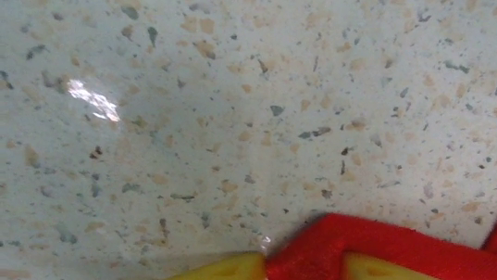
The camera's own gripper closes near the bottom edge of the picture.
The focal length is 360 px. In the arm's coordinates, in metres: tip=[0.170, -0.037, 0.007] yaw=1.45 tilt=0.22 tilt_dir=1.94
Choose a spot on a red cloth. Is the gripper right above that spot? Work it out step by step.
Red cloth: at (435, 250)
Going straight down, the gripper lands at: (301, 271)
Offset right in the picture ≈ 0.035 m
Offset up in the picture ≈ 0.005 m
Picture right, in the arm's axes = (cos(yaw), sin(yaw)) = (cos(1.45), sin(1.45)) = (0.121, 0.993)
Picture up, in the arm's axes = (-sin(yaw), cos(yaw)) = (-0.993, 0.121)
Move = offset right * picture right + offset up * picture up = 0.035 * (0.121, 0.993) + 0.005 * (-0.993, 0.121) = (-0.001, 0.035) m
New position = tip + move = (0.170, -0.037) + (-0.001, 0.035) = (0.169, -0.002) m
Length of the move = sqrt((-0.001)^2 + 0.035^2) = 0.035 m
Lined up (within 0.02 m)? 0.035 >= 0.02, so no
